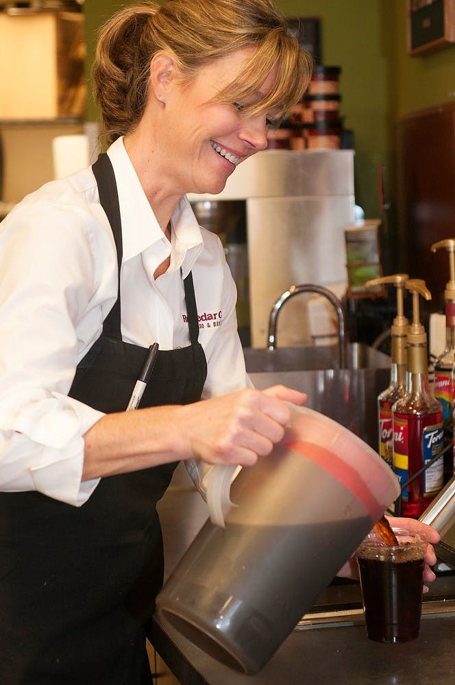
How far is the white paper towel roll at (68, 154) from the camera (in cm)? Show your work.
Opposite edges: (65, 135), (65, 177)
Physical span ≈ 13.4 cm
Apparent span = 177 - 135 = 42 px
Focal length ≈ 1390 px
Depth = focal length * physical span / apparent span = 1390 * 13.4 / 42 = 443.5 cm
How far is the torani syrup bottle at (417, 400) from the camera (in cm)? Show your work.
Opposite edges: (419, 279), (417, 518)
Physical span ≈ 34.2 cm
Apparent span = sqrt((419 - 417)^2 + (518 - 279)^2) = 239 px
Depth = focal length * physical span / apparent span = 1390 * 34.2 / 239 = 198.9 cm
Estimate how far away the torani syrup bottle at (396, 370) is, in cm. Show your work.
Opposite edges: (386, 276), (391, 465)
Physical span ≈ 28.5 cm
Apparent span = sqrt((391 - 386)^2 + (465 - 276)^2) = 189 px
Depth = focal length * physical span / apparent span = 1390 * 28.5 / 189 = 209.6 cm
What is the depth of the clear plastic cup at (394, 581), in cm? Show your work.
Opposite edges: (395, 532), (395, 643)
Physical span ≈ 12.2 cm
Apparent span = 643 - 532 = 111 px
Depth = focal length * physical span / apparent span = 1390 * 12.2 / 111 = 152.8 cm
